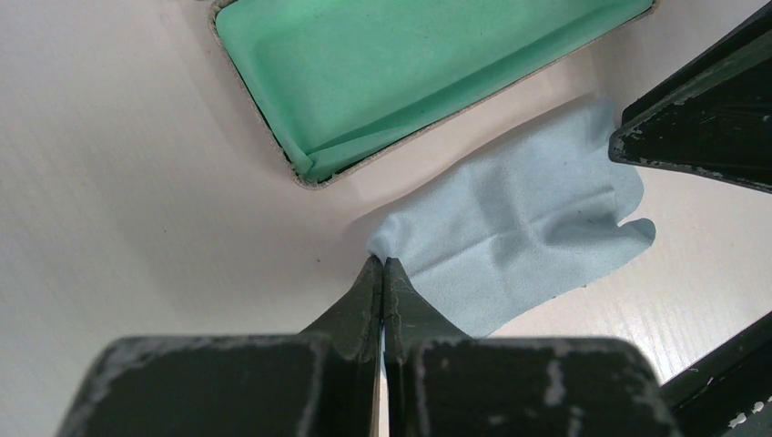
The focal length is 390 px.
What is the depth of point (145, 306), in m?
0.137
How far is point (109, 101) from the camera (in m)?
0.129
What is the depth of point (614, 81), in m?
0.172
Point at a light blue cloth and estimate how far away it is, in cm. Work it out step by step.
Location: (515, 232)
Edge pixels: (477, 152), (550, 298)
Size in the image = √((550 - 477)² + (298 - 152)²) = 163 px
True size ≈ 7.0 cm
Distance from the camera = focal length × true size / size in the image = 390 × 7.0 / 163 = 16.7 cm
